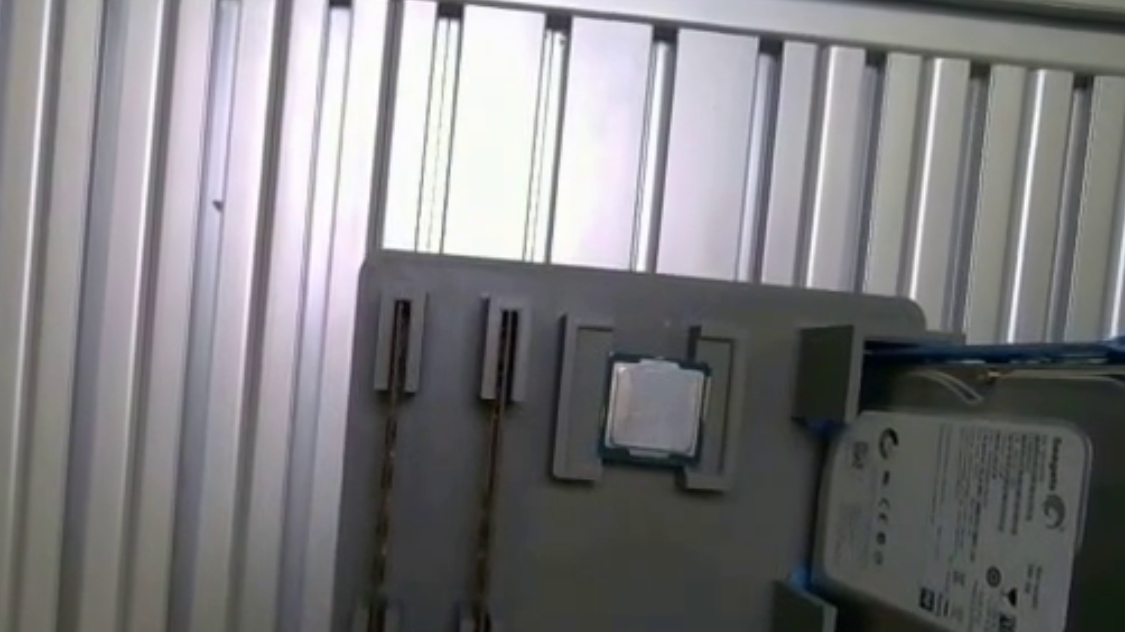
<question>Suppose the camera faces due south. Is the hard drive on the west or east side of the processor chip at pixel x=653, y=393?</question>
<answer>west</answer>
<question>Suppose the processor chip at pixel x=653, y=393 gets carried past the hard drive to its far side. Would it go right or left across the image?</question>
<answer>right</answer>
